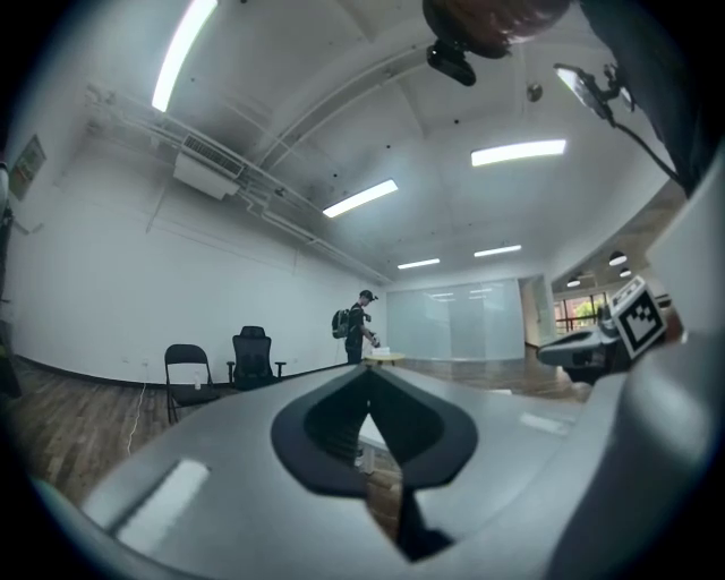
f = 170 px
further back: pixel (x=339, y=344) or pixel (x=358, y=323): Pixel (x=339, y=344).
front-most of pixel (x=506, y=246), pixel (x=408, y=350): Pixel (x=506, y=246).
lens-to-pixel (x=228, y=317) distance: 7ft.
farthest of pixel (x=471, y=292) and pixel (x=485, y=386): Pixel (x=471, y=292).
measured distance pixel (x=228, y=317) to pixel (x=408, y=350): 15ft.
